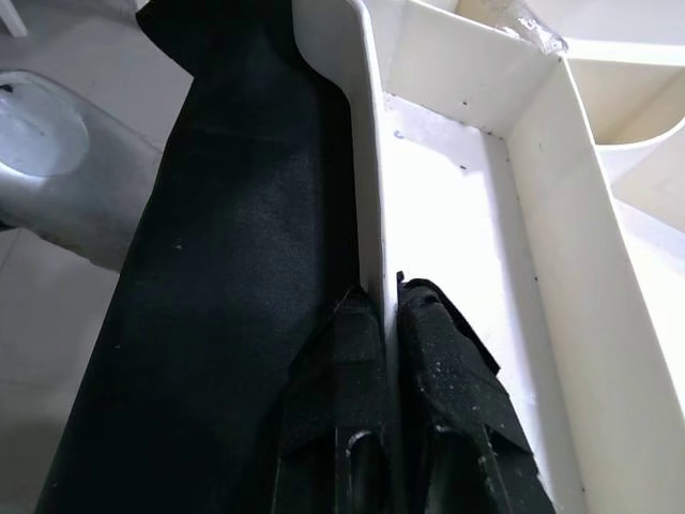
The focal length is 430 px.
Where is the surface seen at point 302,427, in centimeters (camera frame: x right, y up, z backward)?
(-0.5, -2.5, -6.1)

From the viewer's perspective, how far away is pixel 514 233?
0.170m

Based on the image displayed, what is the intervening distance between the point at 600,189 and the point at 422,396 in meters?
0.113

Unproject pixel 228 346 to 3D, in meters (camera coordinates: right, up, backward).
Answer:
(-0.029, -0.024, -0.113)

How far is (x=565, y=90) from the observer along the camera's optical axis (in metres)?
0.165

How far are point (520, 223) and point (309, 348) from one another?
0.423ft

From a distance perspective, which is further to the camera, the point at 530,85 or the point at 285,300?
the point at 530,85

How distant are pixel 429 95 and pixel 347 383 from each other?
0.525 ft

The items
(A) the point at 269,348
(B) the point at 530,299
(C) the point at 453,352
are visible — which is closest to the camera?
(C) the point at 453,352

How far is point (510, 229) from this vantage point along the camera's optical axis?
17.1 centimetres

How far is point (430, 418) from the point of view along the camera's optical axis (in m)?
0.060

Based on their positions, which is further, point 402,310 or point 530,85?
point 530,85

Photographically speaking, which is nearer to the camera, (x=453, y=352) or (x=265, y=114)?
(x=453, y=352)

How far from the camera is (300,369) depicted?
7.2 cm

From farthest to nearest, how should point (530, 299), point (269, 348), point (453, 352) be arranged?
point (530, 299)
point (269, 348)
point (453, 352)

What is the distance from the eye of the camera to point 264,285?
4.73 inches

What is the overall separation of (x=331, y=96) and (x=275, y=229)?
60 mm

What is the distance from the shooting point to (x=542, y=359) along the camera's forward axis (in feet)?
0.475

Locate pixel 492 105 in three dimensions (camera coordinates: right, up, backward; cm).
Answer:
(6.7, 6.5, -19.0)

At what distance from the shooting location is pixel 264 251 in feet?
0.418

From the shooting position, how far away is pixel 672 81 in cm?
18.2

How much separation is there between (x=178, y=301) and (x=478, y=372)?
8.3 cm

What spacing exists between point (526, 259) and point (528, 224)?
1.6cm
